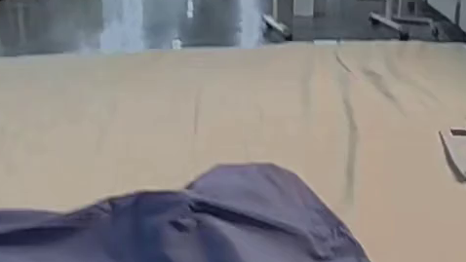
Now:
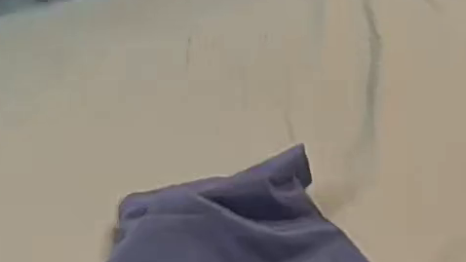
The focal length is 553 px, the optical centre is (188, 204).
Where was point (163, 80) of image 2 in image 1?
[174, 137]
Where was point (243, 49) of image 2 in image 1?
[241, 123]
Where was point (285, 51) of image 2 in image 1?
[277, 129]
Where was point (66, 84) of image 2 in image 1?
[86, 126]
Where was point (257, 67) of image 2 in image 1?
[255, 139]
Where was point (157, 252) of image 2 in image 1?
[193, 259]
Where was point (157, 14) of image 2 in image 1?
[162, 81]
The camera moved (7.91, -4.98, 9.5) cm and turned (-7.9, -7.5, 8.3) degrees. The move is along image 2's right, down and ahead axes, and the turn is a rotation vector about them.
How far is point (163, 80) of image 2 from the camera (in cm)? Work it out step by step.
Same point in image 1: (174, 137)
Lens distortion: small
Without the rotation = (174, 137) rotated by (7.9, 7.5, -8.3) degrees = (232, 55)
Disparity in x = 232 − 163 = 69 px
Pixels from centre = 232 − 188 = 44 px
Depth = (focal length × move right − pixels from centre × move ahead) / disparity = (553 × 7.91 − 44 × 9.5) / 69 = (4374.23 − 418) / 69 = 3956.23 / 69 = 57.3 cm
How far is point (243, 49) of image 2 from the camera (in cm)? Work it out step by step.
Same point in image 1: (241, 123)
Lens distortion: too large to triangulate
Depth by eye ≈ 59.1 cm
